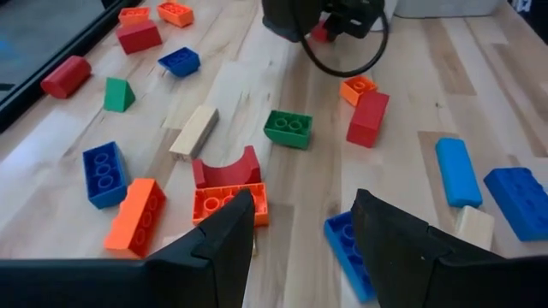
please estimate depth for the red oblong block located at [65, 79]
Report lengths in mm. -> Roughly 361 mm
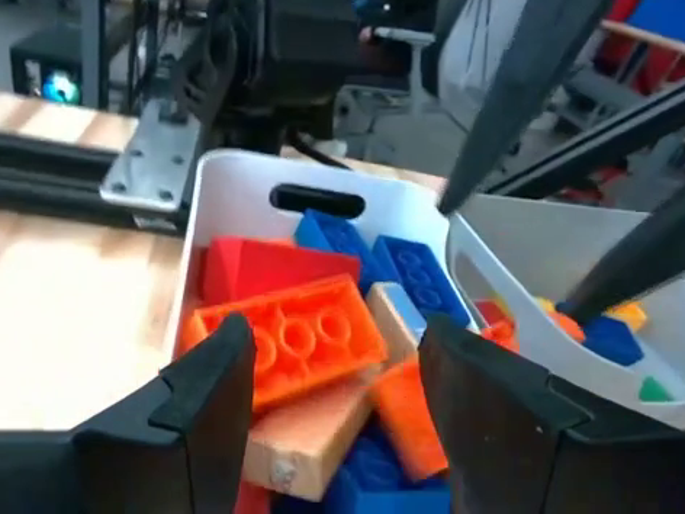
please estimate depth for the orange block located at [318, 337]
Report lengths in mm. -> Roughly 153 mm
